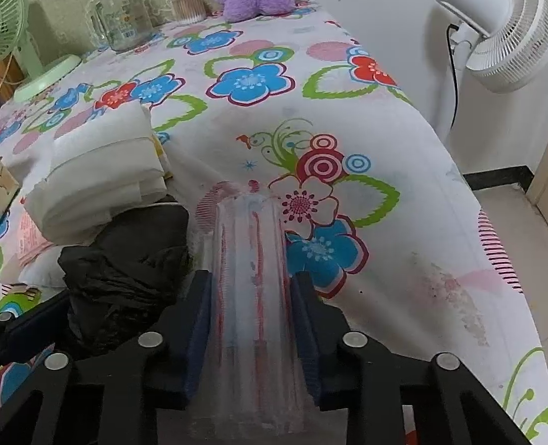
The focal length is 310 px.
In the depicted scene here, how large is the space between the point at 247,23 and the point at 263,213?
1.366ft

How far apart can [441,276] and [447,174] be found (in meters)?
0.069

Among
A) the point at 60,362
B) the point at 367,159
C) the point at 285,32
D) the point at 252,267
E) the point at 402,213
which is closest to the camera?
the point at 60,362

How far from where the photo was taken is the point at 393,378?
65 millimetres

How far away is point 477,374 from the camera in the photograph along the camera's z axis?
9.4 centimetres

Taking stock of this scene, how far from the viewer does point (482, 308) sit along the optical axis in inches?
4.39

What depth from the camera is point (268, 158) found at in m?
0.191

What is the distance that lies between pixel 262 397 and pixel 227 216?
7.7 centimetres

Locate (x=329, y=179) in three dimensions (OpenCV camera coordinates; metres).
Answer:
(0.031, -0.024, 0.172)

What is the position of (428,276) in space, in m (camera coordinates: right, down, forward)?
(0.070, 0.025, 0.127)

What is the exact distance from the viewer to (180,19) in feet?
1.568

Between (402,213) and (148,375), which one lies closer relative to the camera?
(148,375)

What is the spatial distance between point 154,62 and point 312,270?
0.369 metres

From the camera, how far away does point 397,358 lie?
0.253 feet

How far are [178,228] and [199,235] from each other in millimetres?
14

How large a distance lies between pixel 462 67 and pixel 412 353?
0.626 meters

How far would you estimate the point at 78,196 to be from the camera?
12.1cm

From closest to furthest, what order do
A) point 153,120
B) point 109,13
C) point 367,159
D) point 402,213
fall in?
point 402,213 → point 367,159 → point 153,120 → point 109,13

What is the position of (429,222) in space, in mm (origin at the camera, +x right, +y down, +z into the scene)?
(79, 1, 144)

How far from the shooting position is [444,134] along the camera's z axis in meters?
0.652

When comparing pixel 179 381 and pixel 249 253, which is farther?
pixel 249 253

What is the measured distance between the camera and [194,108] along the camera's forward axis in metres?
0.248
